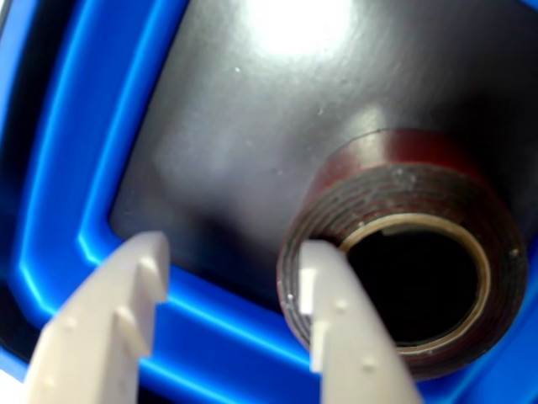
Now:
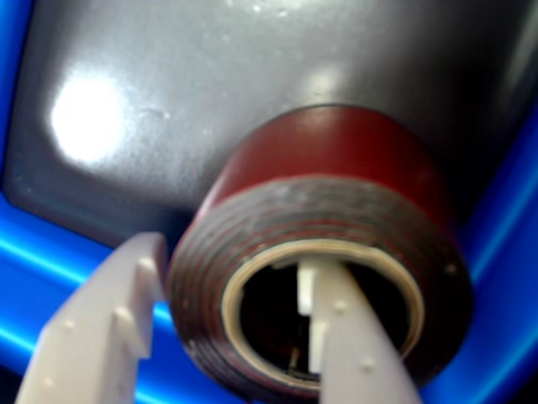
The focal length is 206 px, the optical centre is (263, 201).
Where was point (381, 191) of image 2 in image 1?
moved
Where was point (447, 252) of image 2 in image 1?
moved
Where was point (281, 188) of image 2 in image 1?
moved
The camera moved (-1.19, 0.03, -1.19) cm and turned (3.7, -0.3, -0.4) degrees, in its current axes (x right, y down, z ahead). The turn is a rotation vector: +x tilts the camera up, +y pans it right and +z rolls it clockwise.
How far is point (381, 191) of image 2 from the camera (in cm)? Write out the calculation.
In image 1: it moved, so can't triangulate
Depth ≈ 7.1 cm
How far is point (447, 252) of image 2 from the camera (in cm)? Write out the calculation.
In image 1: it moved, so can't triangulate
Depth ≈ 7.4 cm
